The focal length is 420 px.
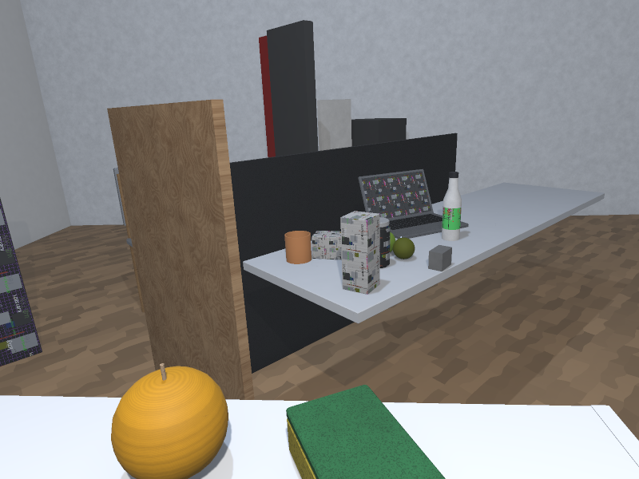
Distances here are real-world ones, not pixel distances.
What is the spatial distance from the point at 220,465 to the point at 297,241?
1013 millimetres

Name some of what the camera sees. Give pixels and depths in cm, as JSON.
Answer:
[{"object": "box", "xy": [360, 251], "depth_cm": 104.4}, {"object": "ball", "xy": [403, 248], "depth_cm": 126.2}, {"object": "bottle", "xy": [451, 210], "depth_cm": 141.6}, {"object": "block", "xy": [440, 258], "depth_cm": 118.4}]

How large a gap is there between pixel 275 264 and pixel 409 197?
717mm

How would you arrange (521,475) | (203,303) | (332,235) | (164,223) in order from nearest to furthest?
(521,475) → (203,303) → (164,223) → (332,235)

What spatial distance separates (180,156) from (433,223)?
110.2cm

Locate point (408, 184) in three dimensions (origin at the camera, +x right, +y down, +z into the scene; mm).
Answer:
(369, -227, 1752)

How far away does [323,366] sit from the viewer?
1.903m

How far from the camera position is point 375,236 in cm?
106.3

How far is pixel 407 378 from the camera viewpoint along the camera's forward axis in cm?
180.1

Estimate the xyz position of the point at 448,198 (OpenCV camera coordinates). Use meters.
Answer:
(0.432, -0.138, 1.414)

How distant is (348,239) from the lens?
3.454ft

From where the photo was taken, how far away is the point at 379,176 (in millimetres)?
1707

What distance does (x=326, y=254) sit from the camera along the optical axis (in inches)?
52.05

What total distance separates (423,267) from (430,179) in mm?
1375

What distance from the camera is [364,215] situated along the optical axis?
1.058 meters

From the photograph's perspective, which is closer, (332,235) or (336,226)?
(332,235)

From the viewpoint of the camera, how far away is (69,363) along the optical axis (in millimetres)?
2013

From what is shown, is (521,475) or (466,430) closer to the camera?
(521,475)
